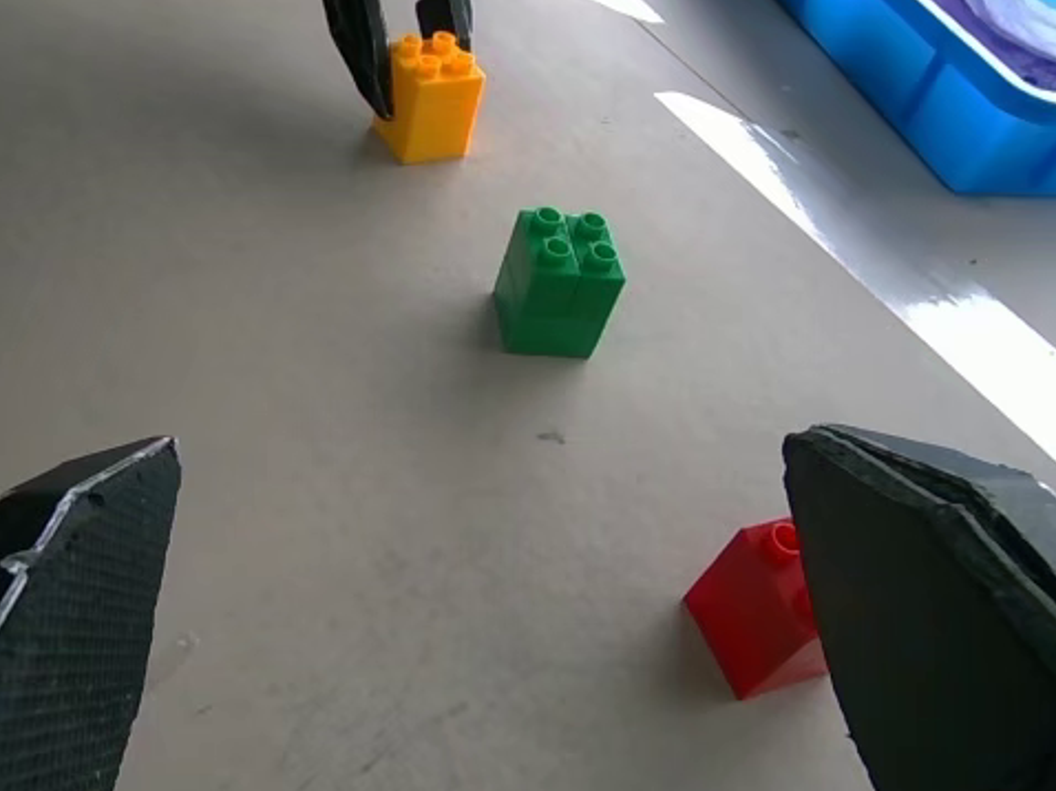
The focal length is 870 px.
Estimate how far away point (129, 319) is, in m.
0.272
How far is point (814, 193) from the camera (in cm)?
40.4
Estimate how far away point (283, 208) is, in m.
0.324
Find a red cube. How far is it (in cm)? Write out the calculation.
Position in the image: (756, 608)
Opposite edges: (731, 537), (770, 691)
Size in the image = sqrt((770 - 731)^2 + (691 - 537)^2) = 159 px
Actual size ≈ 3.9 cm
Depth = focal length * actual size / size in the image = 870 * 3.9 / 159 = 21.3 cm
